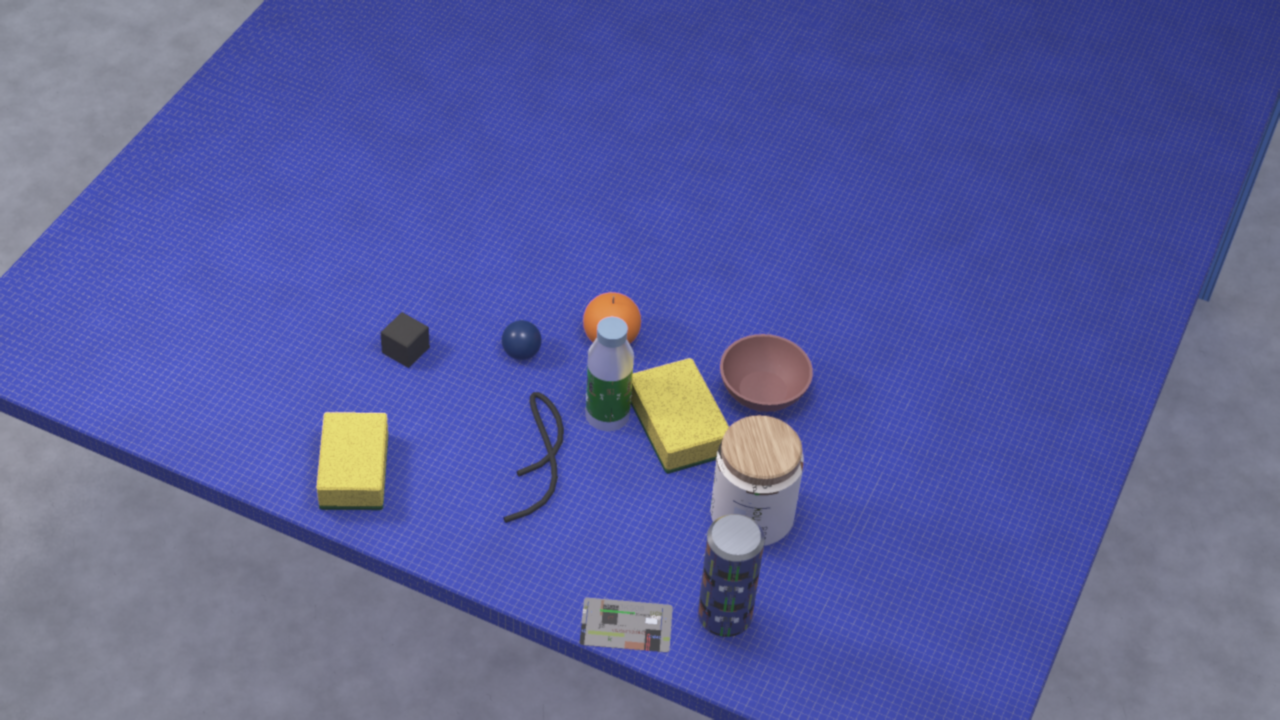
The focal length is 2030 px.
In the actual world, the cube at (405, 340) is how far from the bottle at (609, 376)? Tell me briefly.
Somewhere around 0.23 m.
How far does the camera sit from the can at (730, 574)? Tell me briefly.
Roughly 1.86 m.
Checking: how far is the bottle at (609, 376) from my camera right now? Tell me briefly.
Depth: 2.04 m.
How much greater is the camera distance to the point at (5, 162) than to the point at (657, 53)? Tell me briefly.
Just about 0.71 m.
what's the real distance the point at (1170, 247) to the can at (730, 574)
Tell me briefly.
Somewhere around 0.77 m.
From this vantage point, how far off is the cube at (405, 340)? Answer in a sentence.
That's 2.12 m.
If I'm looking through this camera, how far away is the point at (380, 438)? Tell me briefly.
Roughly 2.04 m.
